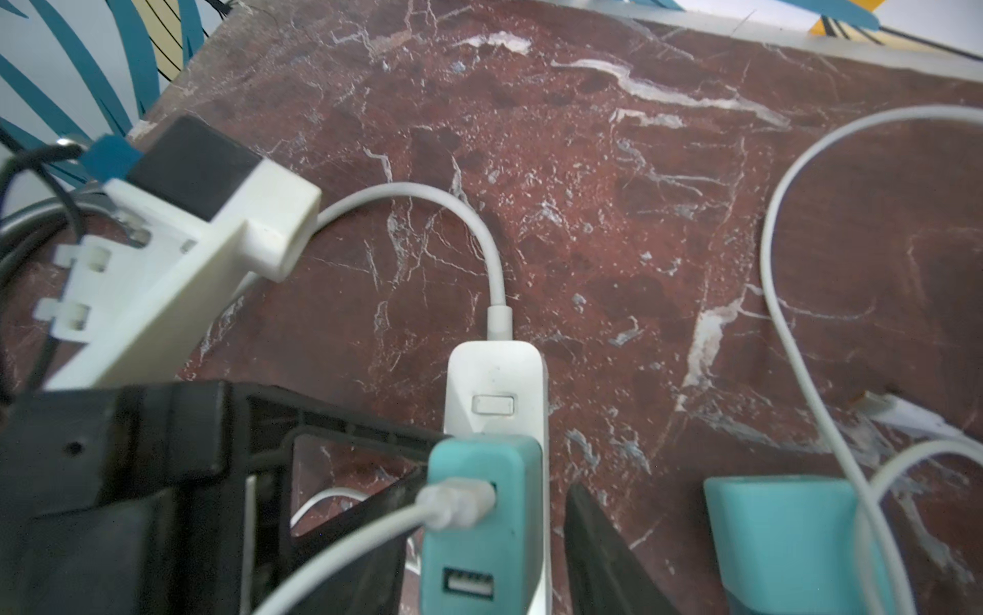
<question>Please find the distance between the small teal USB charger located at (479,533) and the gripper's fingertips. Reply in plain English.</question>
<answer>Measured from the fingertips, the small teal USB charger located at (479,533) is 8 mm away.</answer>
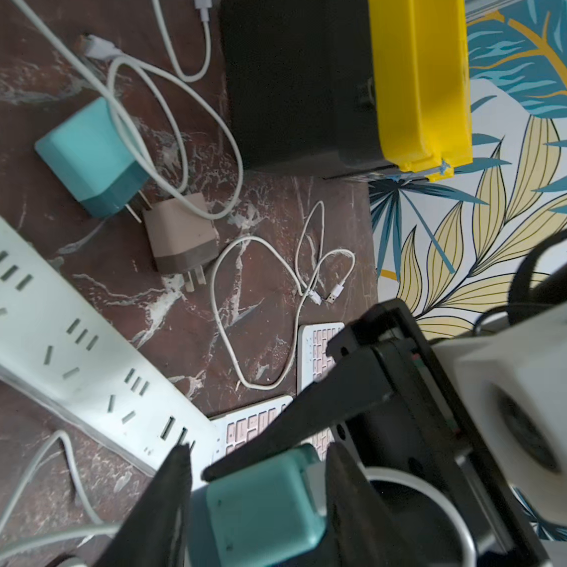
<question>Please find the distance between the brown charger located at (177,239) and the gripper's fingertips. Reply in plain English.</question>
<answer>Measured from the fingertips, the brown charger located at (177,239) is 144 mm away.</answer>
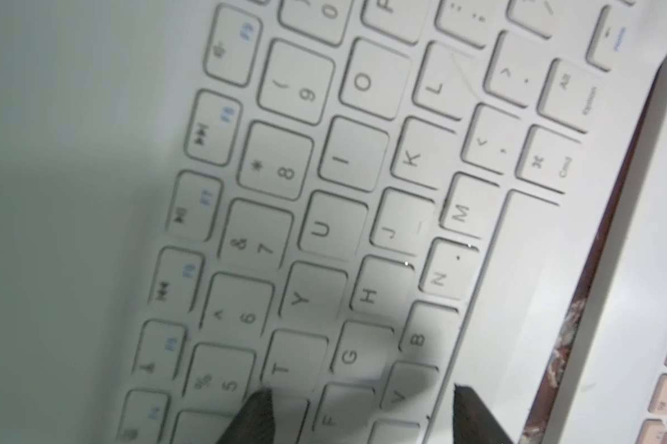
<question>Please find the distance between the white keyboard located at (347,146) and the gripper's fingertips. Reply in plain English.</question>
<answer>Measured from the fingertips, the white keyboard located at (347,146) is 61 mm away.</answer>
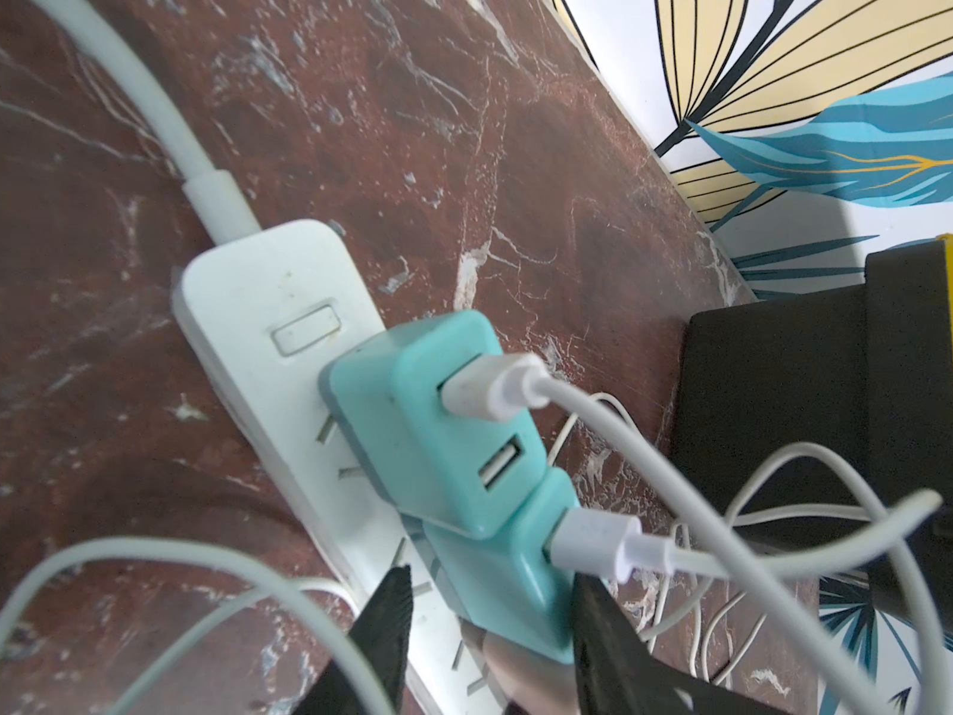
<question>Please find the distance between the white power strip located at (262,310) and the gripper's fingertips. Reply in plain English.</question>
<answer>Measured from the fingertips, the white power strip located at (262,310) is 82 mm away.</answer>
